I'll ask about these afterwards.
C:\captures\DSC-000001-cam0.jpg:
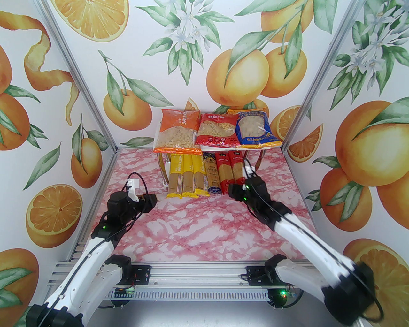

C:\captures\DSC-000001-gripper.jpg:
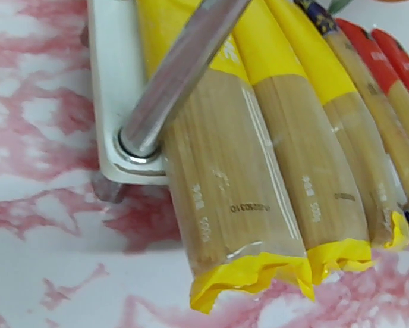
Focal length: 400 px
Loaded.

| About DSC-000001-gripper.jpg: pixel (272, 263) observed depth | 20.4 cm. |
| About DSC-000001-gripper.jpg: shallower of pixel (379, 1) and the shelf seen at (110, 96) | The shelf seen at (110, 96). |
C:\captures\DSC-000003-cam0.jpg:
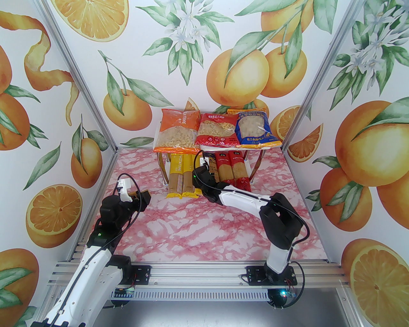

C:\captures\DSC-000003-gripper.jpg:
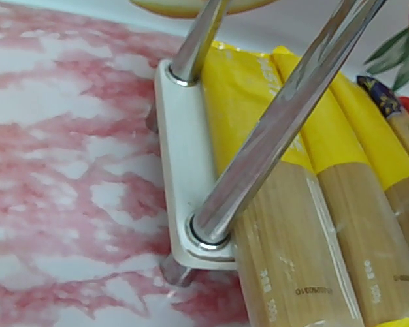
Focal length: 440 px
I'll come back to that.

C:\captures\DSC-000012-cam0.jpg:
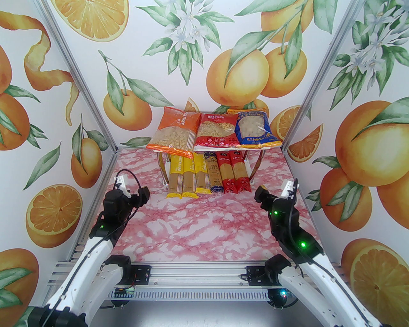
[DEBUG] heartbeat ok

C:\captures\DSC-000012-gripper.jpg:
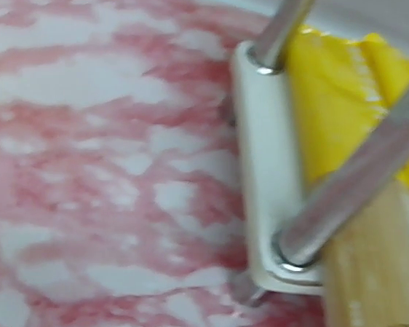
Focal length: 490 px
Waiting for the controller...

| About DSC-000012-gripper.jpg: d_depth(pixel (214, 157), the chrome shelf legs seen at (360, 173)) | 18.4 cm. |
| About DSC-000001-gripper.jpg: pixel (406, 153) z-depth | 33.6 cm. |
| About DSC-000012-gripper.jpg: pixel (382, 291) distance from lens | 23.4 cm. |
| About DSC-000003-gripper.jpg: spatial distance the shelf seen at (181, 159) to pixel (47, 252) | 11.9 cm. |
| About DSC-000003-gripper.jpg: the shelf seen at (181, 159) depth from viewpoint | 31.8 cm. |
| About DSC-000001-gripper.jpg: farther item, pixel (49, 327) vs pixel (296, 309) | Pixel (296, 309). |
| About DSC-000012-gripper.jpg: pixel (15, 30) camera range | 39.6 cm. |
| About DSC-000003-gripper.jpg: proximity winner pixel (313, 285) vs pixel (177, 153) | Pixel (313, 285). |
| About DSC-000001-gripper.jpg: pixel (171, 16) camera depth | 28.3 cm. |
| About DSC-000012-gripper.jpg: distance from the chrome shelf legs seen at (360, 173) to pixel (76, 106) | 24.0 cm. |
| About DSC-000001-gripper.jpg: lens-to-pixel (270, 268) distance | 20.5 cm. |
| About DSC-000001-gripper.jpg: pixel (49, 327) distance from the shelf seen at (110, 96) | 15.3 cm. |
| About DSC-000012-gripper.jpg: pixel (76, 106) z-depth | 36.8 cm. |
